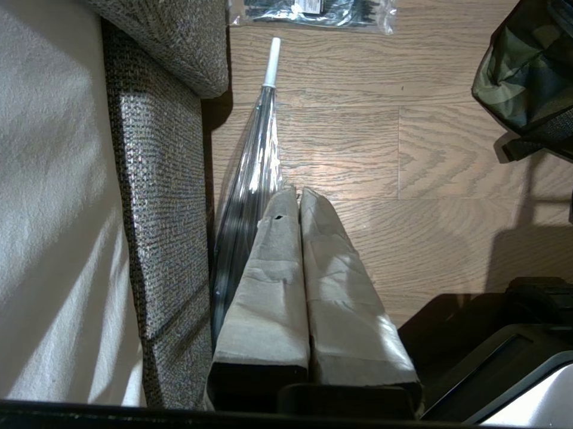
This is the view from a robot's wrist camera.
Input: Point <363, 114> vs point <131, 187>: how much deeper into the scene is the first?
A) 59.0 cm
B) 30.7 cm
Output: B)
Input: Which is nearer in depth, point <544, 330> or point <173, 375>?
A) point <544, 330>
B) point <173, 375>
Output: B)
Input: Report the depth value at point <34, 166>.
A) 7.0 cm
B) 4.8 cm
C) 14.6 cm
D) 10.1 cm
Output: C)
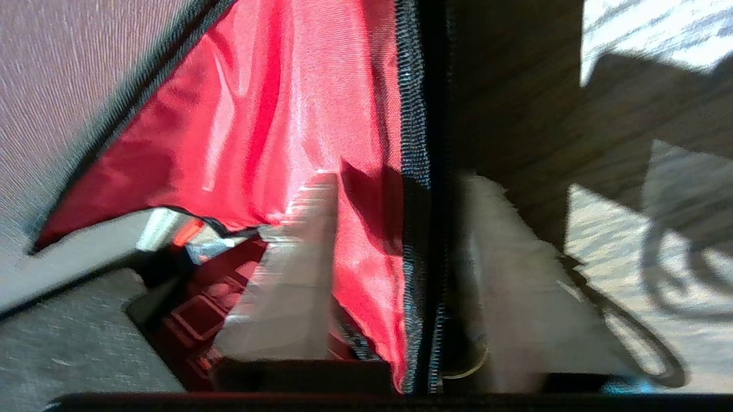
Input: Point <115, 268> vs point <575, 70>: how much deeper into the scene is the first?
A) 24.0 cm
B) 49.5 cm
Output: B)
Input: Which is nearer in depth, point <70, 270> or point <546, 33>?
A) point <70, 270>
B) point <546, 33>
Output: B)
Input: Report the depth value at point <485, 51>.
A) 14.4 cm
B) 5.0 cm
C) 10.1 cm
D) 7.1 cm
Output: A)
